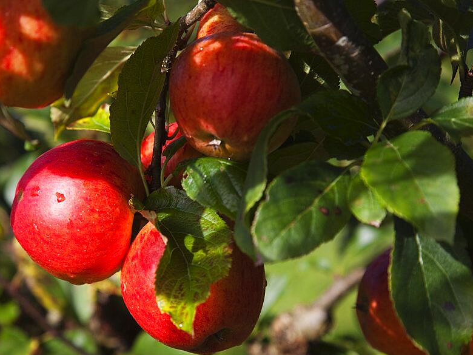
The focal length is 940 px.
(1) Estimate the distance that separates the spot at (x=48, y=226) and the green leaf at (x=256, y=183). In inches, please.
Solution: 5.3 inches
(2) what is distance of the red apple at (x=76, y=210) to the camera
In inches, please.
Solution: 19.8 inches
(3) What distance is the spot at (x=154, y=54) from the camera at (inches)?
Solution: 19.0 inches
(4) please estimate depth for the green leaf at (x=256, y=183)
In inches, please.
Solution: 16.7 inches
